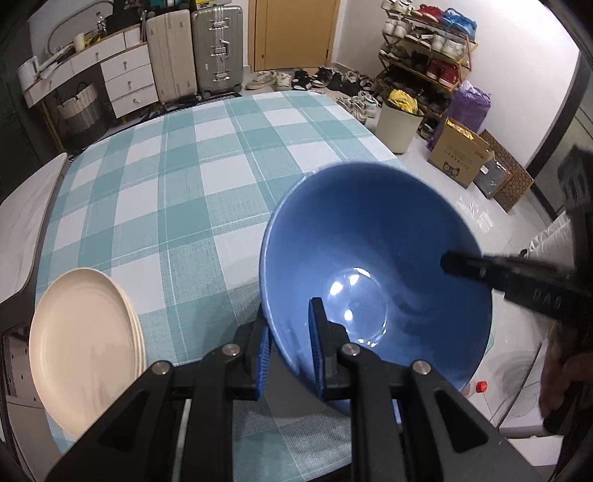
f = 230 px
straight-line distance the surface at <392, 367> to the surface at <181, 196>:
32.3cm
straight-line distance the surface at <250, 107> to the surface at <114, 296>:
45.9cm
straight-line distance the surface at <250, 337> to the surface at <152, 196>:
30.5cm
